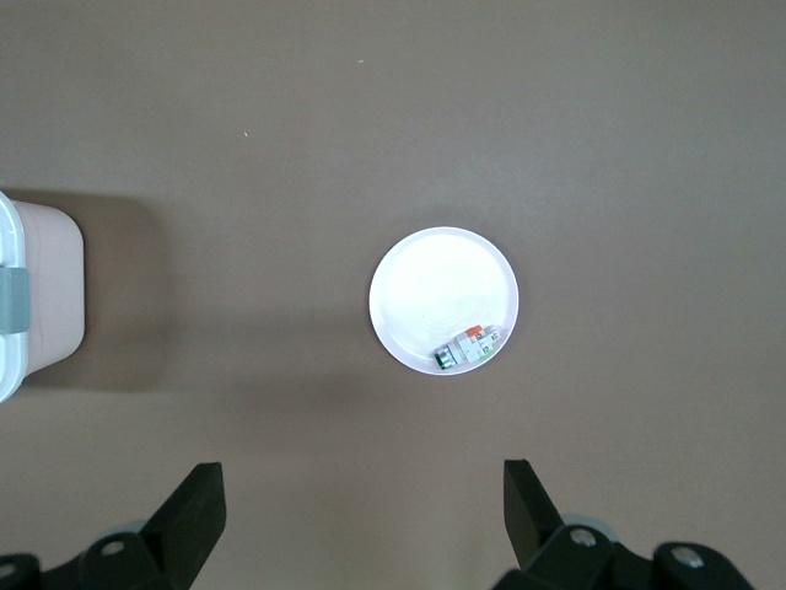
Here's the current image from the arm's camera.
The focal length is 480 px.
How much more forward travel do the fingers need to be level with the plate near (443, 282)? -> 439 mm
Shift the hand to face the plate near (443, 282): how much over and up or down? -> Right by 75 mm, up by 28 mm
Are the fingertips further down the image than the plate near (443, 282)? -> Yes
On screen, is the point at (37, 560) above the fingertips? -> No
